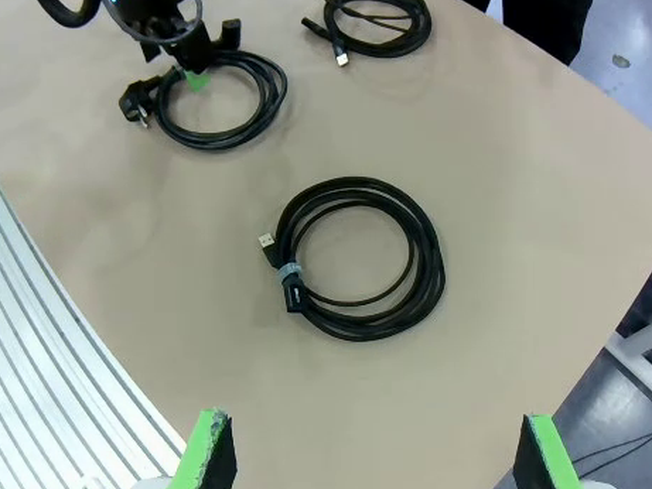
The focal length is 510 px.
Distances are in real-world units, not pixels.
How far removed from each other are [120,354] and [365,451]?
0.796 ft

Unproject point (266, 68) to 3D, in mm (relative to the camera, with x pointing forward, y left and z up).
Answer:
(576, 71, 207)

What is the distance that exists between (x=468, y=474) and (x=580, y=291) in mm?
204

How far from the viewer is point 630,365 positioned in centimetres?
121.3

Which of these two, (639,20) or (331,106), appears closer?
(331,106)

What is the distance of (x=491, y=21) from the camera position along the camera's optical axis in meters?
0.602

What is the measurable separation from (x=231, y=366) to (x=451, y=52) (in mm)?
438

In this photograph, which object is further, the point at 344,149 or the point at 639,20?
the point at 639,20

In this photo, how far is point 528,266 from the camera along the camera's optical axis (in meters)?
0.460

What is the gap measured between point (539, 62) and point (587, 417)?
1043 mm

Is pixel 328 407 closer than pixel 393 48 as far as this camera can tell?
Yes

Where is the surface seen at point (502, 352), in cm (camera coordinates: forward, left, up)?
(42.7, -15.7, -9.5)

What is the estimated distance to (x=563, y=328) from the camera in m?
0.432

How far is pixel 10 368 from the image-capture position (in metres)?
0.595

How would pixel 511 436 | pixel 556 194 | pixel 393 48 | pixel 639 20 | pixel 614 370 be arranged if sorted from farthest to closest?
pixel 639 20 > pixel 614 370 > pixel 393 48 > pixel 556 194 > pixel 511 436

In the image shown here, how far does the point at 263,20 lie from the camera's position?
621 mm

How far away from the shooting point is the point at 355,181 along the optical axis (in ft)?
1.609

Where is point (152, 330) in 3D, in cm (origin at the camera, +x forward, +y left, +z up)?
(45.6, 16.4, -7.8)

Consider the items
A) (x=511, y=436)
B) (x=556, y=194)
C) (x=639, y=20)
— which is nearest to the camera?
(x=511, y=436)

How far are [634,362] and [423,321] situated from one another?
3.662 feet

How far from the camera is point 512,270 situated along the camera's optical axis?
45.9cm

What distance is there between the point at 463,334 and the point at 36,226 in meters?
0.469

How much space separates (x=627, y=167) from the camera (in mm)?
501
